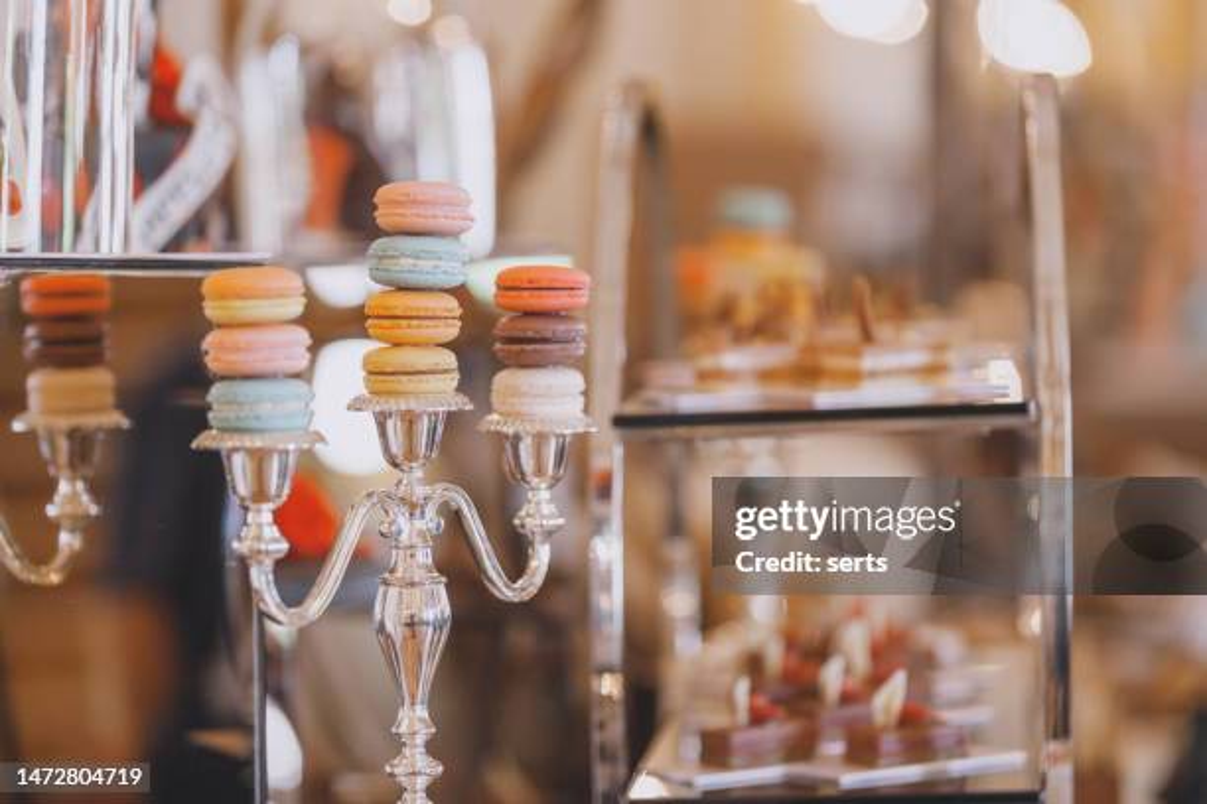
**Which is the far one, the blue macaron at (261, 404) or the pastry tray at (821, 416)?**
The pastry tray.

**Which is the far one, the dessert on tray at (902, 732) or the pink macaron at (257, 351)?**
The dessert on tray.

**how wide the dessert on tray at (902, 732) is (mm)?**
Looks like 67 mm.

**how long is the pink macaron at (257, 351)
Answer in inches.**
around 2 in

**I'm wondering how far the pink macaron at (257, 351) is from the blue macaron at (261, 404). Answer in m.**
It comes to 0.02 m.

